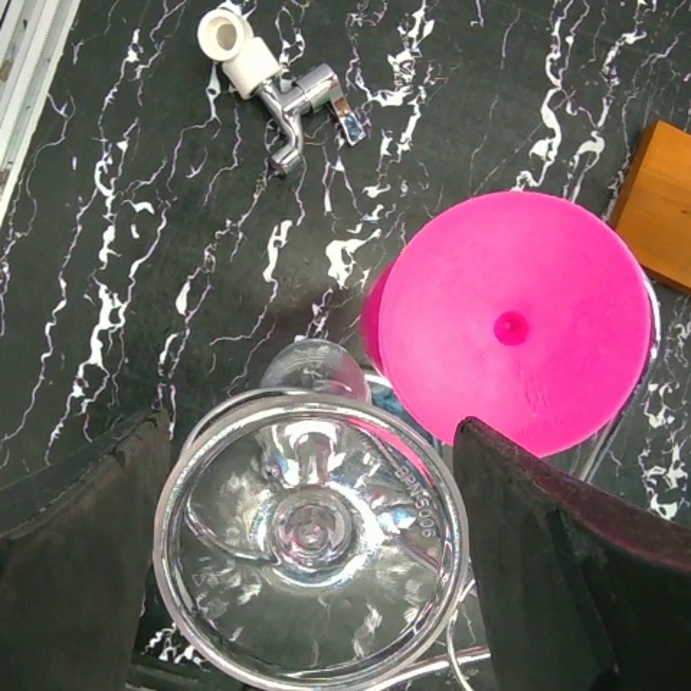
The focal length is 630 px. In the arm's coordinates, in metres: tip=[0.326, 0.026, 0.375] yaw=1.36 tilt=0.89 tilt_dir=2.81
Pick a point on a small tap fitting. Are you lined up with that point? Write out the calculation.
Small tap fitting: pixel (231, 43)
Spot straight below the gripper: (309, 425)
Gap right in the picture ≈ -0.017 m
Gap up in the picture ≈ 0.245 m
Picture right, in the arm's axes = (cos(yaw), sin(yaw)) = (cos(1.36), sin(1.36)) = (0.209, 0.978)
Picture up, in the arm's axes = (-sin(yaw), cos(yaw)) = (-0.978, 0.209)
Move = gap right × picture right + gap up × picture up = -0.017 × (0.209, 0.978) + 0.245 × (-0.978, 0.209) = (-0.243, 0.035) m
Goal = tip + move = (0.326, 0.026) + (-0.243, 0.035) = (0.083, 0.061) m
Distance to move = √((-0.243)² + 0.035²) = 0.246 m
Lined up (within 0.02 m)? 0.246 ≥ 0.02, so no
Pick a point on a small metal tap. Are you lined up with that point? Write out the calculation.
Small metal tap: pixel (315, 92)
Spot straight below the gripper: (309, 425)
Gap right in the picture ≈ 0.048 m
Gap up in the picture ≈ 0.218 m
Picture right, in the arm's axes = (cos(yaw), sin(yaw)) = (cos(1.36), sin(1.36)) = (0.209, 0.978)
Picture up, in the arm's axes = (-sin(yaw), cos(yaw)) = (-0.978, 0.209)
Move = gap right × picture right + gap up × picture up = 0.048 × (0.209, 0.978) + 0.218 × (-0.978, 0.209) = (-0.203, 0.093) m
Goal = tip + move = (0.326, 0.026) + (-0.203, 0.093) = (0.123, 0.119) m
Distance to move = √((-0.203)² + 0.093²) = 0.223 m
Lined up (within 0.02 m)? 0.223 ≥ 0.02, so no
